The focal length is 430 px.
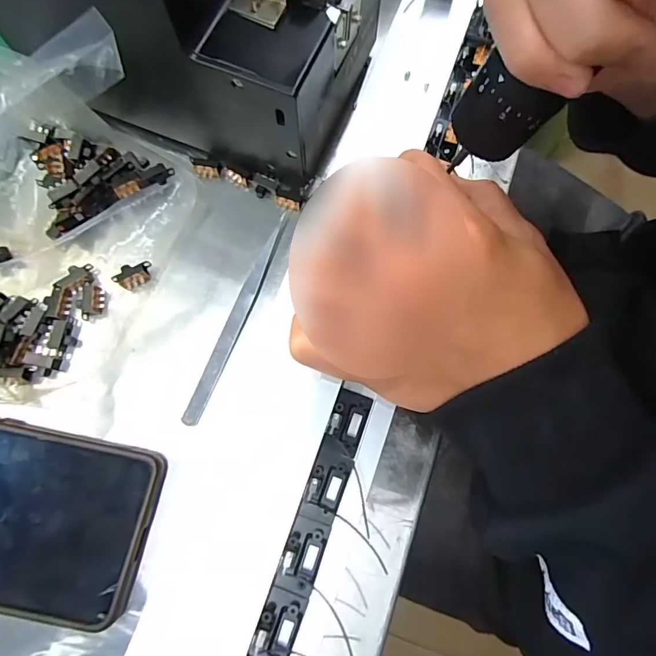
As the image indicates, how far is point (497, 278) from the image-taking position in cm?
15.7

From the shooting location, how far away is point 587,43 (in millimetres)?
115

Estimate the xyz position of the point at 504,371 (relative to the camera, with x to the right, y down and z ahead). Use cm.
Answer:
(7.1, 1.7, 17.0)

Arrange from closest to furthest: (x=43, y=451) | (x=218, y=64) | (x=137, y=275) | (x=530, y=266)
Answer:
1. (x=530, y=266)
2. (x=218, y=64)
3. (x=43, y=451)
4. (x=137, y=275)

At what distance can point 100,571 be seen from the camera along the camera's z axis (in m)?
0.209

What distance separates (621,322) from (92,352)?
13.92 inches

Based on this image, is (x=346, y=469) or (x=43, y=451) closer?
(x=346, y=469)

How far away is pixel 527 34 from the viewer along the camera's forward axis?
0.410 feet

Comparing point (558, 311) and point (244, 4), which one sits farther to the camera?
point (244, 4)

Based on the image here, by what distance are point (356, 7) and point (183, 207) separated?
0.146m

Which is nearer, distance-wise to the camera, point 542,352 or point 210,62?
point 542,352

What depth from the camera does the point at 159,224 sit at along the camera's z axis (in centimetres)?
26.0

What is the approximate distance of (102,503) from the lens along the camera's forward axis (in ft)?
0.705

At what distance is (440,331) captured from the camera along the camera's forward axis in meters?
0.172

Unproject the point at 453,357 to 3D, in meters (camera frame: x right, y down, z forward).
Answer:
(0.052, 0.012, 0.175)

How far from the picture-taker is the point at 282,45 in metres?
0.199

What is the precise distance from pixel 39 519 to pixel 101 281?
0.420 ft

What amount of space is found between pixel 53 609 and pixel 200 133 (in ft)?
0.860

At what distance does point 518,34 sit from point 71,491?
0.264m

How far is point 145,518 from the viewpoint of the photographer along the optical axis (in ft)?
0.712

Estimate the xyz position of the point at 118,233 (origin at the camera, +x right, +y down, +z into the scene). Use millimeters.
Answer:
(-126, -57, 264)

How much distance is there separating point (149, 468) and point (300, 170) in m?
0.187

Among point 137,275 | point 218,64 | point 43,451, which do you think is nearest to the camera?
point 218,64
